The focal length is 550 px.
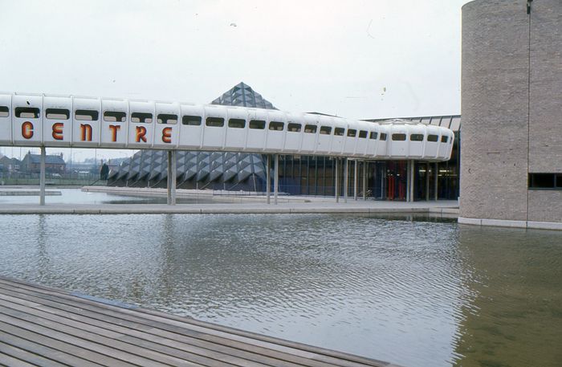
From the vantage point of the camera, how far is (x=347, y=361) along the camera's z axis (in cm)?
543

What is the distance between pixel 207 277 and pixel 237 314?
313 centimetres

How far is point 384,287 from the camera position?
35.4 ft

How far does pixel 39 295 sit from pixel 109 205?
23.5 metres

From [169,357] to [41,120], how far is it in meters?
27.4

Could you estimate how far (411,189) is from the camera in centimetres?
4281

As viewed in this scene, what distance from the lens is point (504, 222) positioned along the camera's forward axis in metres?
24.8

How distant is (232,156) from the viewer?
58.7 metres

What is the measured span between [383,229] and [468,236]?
11.4 ft

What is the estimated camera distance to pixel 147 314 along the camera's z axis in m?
7.14

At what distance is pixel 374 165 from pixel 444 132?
24.9 ft

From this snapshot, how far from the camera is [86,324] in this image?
256 inches

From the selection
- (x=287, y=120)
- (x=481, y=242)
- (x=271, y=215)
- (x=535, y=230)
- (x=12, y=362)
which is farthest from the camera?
(x=287, y=120)

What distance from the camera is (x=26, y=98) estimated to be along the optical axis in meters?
29.1

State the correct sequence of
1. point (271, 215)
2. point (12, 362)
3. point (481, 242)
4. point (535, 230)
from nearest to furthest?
point (12, 362) < point (481, 242) < point (535, 230) < point (271, 215)

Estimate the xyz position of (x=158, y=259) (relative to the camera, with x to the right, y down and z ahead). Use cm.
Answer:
(-301, 187, 1350)

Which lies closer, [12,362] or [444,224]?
[12,362]

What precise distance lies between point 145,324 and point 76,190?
70.1m

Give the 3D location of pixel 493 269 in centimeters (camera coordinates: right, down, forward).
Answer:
(504, 204, 1304)

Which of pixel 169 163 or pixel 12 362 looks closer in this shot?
pixel 12 362

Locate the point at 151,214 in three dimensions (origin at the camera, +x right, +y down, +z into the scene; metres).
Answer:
(-6.70, 1.58, 28.39)

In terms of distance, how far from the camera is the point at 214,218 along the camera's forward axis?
26.4m

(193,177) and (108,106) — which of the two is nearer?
(108,106)
